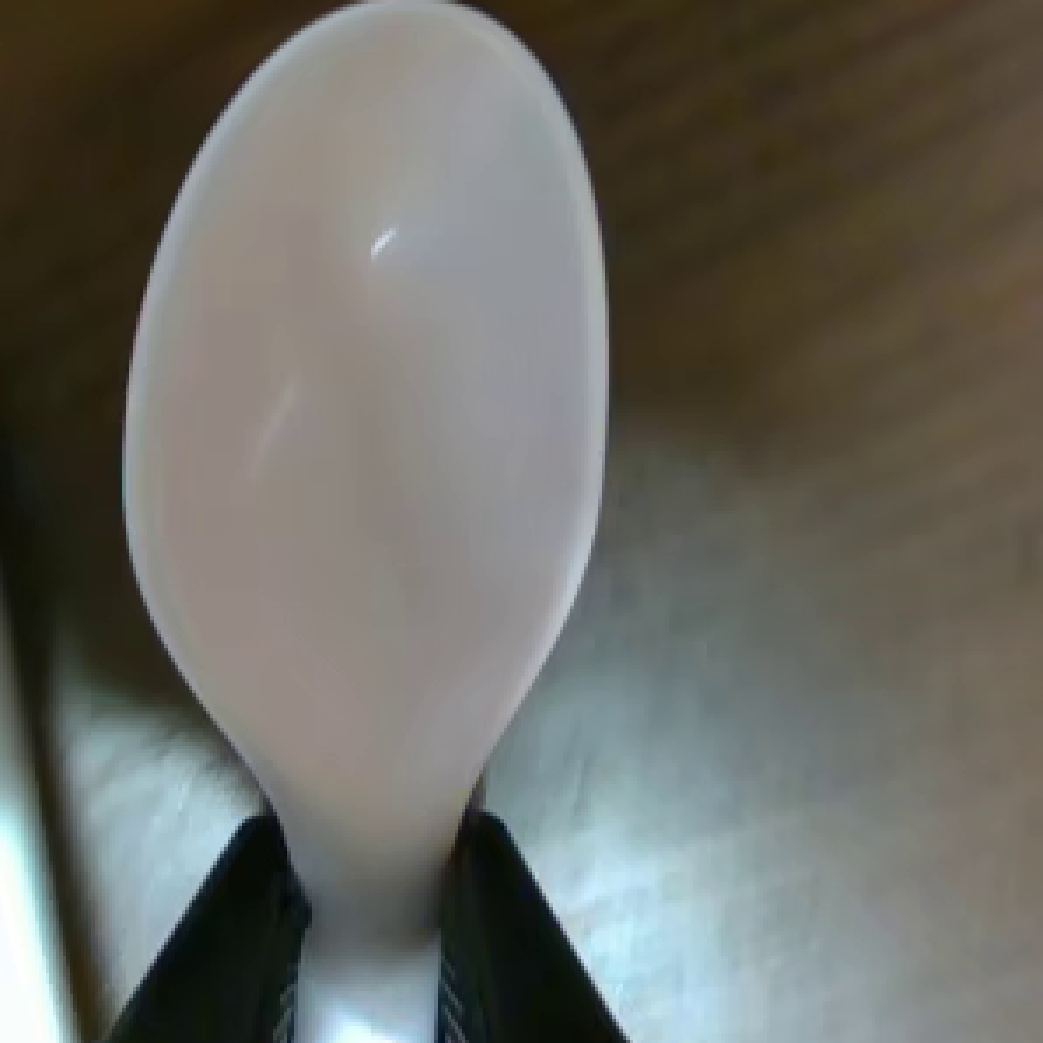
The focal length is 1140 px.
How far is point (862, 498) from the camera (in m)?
0.09
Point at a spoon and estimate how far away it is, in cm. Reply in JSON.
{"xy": [365, 365], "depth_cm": 7.8}
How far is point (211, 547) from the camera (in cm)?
8.2
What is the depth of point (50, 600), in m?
0.09
